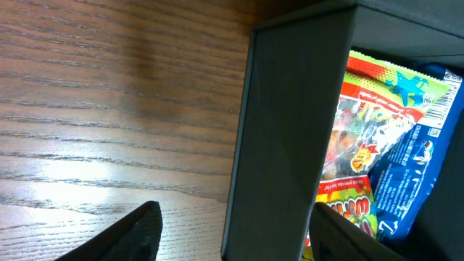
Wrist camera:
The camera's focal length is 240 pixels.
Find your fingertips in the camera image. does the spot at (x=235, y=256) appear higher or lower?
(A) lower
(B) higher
A
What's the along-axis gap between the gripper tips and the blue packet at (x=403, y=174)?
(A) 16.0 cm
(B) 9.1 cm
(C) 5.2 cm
B
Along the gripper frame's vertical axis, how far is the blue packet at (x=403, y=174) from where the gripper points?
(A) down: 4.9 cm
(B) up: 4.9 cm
A
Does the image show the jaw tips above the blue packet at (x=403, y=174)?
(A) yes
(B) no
B
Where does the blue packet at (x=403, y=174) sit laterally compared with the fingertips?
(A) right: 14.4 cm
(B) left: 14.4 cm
A
